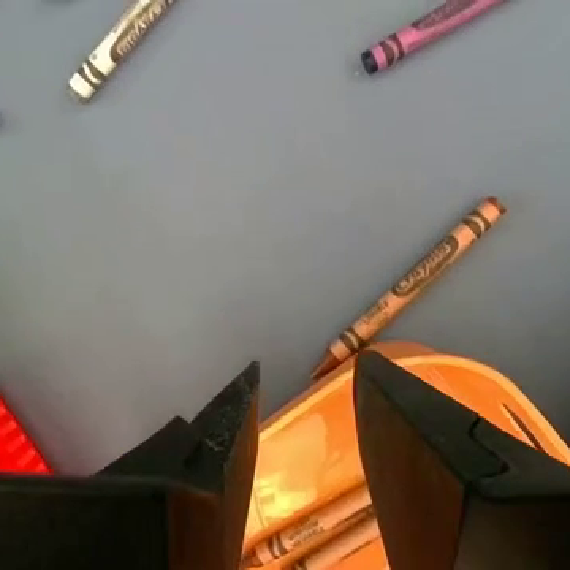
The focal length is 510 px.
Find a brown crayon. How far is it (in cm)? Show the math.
Pixel: (418, 277)
Endpoints: (314, 377), (499, 202)
Apparent size = √((499 - 314)² + (377 - 202)²) = 255 px
Physical size ≈ 9.2 cm
Depth = focal length · physical size / apparent size = 510 · 9.2 / 255 = 18.4 cm
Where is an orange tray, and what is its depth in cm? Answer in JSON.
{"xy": [311, 458], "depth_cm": 19.9}
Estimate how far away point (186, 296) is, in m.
0.200
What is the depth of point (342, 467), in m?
0.200
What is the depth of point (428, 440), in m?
0.070
